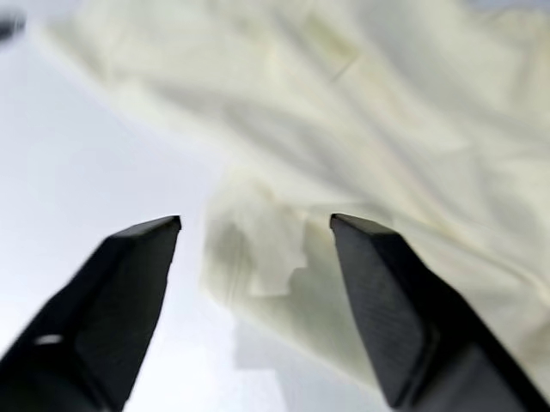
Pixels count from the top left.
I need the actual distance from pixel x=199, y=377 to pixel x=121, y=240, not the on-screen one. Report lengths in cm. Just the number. 8.7
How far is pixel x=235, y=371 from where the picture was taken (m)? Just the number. 0.123
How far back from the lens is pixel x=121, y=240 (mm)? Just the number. 69
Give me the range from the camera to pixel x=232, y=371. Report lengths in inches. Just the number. 4.8
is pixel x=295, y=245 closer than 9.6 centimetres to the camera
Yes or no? no
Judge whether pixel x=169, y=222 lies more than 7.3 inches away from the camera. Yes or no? no
